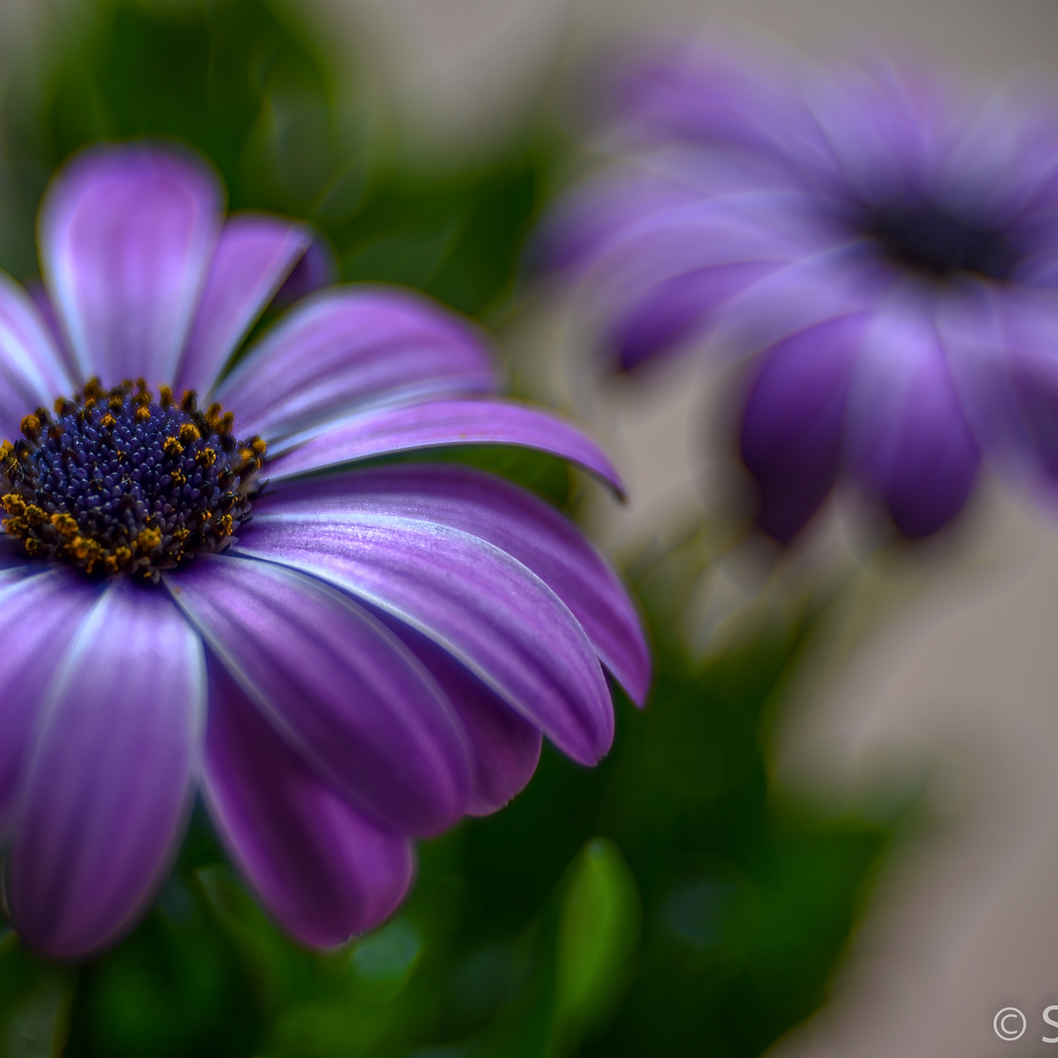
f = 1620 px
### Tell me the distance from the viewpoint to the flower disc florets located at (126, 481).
10.1 cm, roughly.

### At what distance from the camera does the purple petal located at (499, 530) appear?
9.1 cm from the camera.

